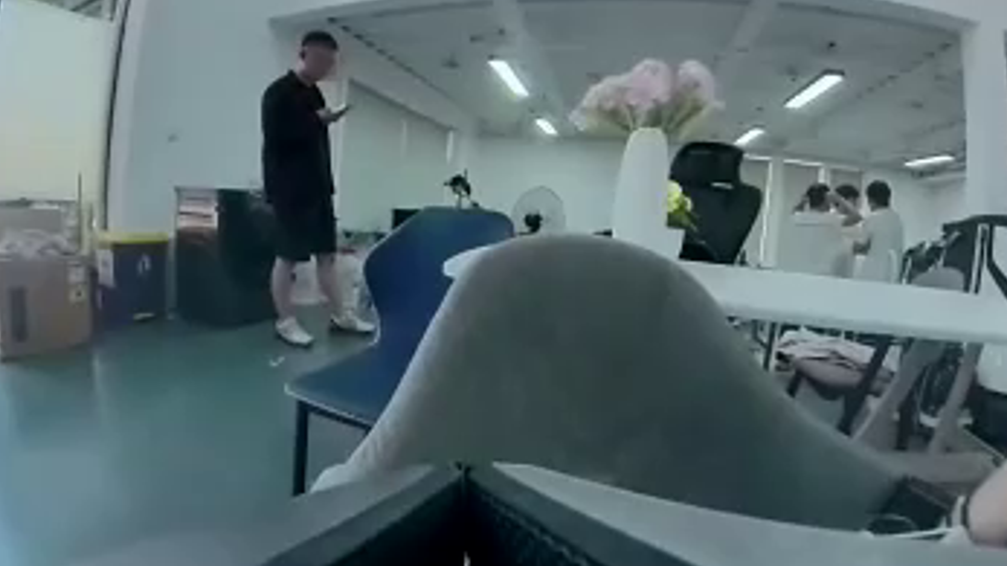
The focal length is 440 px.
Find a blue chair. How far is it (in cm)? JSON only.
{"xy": [407, 288], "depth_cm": 117.9}
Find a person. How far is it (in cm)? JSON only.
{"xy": [300, 172], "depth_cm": 221.9}
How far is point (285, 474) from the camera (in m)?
1.212
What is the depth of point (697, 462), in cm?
36.6
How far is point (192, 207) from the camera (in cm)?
248.9
